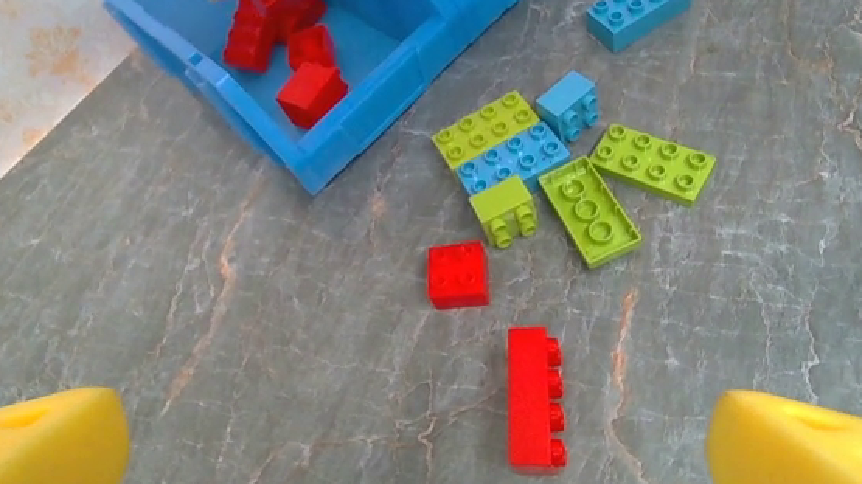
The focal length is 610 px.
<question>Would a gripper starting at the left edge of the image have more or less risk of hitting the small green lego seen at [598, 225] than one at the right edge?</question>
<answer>less</answer>
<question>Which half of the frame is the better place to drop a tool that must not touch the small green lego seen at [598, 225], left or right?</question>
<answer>left</answer>
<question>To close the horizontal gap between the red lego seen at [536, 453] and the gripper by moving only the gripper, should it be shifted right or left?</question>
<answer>right</answer>
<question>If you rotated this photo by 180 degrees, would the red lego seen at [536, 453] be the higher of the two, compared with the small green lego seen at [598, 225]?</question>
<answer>yes</answer>
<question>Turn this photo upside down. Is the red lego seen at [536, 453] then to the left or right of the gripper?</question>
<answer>left</answer>
